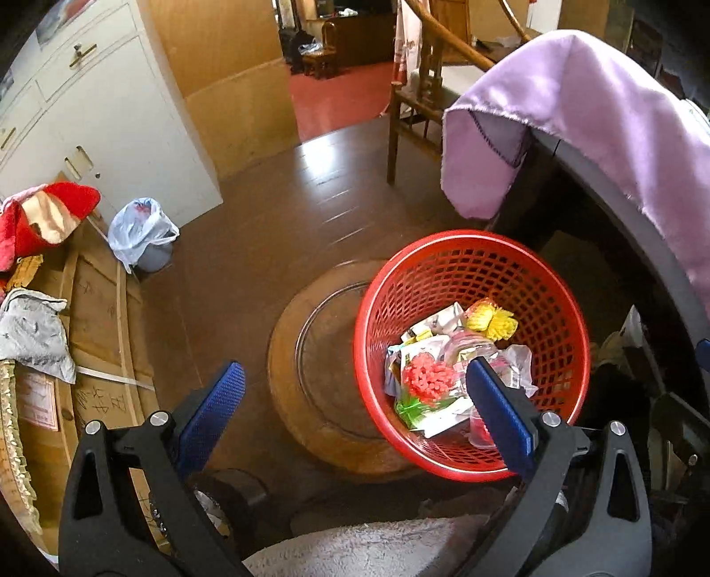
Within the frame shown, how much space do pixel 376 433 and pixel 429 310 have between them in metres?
0.171

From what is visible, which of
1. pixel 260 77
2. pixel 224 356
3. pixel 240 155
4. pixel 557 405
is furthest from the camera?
pixel 240 155

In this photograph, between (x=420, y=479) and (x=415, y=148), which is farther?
(x=415, y=148)

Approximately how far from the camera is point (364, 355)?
7.21 inches

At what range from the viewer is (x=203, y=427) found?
0.224 feet

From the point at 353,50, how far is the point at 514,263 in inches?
127.62

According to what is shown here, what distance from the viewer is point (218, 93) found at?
0.931 metres

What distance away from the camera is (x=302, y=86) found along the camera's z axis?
6.743ft

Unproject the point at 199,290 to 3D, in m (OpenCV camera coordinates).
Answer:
(-0.558, 0.021, 0.864)

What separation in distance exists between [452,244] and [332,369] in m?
0.231

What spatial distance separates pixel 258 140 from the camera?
49.51 inches

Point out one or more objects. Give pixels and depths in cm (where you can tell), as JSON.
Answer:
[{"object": "white cabinet", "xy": [102, 120]}, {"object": "cardboard box", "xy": [97, 333]}, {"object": "bagged bin", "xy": [142, 235], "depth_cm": 72.7}]

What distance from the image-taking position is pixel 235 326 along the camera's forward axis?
794 millimetres

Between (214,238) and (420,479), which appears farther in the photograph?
(214,238)

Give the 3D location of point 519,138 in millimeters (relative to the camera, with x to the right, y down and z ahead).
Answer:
(149, -133, 191)

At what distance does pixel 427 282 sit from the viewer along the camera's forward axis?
10.71 inches

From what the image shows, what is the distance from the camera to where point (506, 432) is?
0.216ft

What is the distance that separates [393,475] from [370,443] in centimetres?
5.4
